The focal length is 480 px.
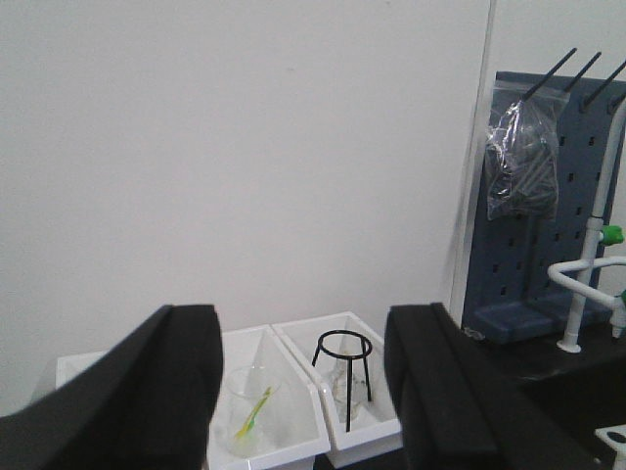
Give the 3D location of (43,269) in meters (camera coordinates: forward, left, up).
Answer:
(0.688, 0.367, -0.078)

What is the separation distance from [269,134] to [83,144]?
0.274 metres

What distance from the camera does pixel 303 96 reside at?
789 millimetres

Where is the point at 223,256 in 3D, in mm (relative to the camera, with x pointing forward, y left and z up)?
(798, 130, -68)

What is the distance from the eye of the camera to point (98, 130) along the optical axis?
2.214ft

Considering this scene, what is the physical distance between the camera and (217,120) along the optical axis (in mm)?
741

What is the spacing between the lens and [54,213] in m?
0.677

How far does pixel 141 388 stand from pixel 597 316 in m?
1.222

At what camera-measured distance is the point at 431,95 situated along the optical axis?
893 mm

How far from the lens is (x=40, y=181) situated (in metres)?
0.661

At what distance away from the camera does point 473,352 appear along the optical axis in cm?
10.5

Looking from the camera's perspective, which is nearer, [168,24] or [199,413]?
[199,413]

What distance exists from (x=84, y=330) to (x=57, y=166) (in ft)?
0.821

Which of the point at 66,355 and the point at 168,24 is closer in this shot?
the point at 168,24

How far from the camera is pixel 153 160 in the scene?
0.715m

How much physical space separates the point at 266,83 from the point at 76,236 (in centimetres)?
36.3

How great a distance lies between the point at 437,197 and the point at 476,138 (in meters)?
0.136

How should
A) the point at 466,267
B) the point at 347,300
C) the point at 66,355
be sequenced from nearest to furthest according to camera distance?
the point at 66,355
the point at 347,300
the point at 466,267

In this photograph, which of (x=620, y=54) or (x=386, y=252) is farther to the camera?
(x=620, y=54)

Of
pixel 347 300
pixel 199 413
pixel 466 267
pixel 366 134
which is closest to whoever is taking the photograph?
pixel 199 413

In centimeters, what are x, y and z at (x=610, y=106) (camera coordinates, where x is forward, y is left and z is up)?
(105.2, -66.9, 23.6)

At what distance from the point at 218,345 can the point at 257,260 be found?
2.360 feet

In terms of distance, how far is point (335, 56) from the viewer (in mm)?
796
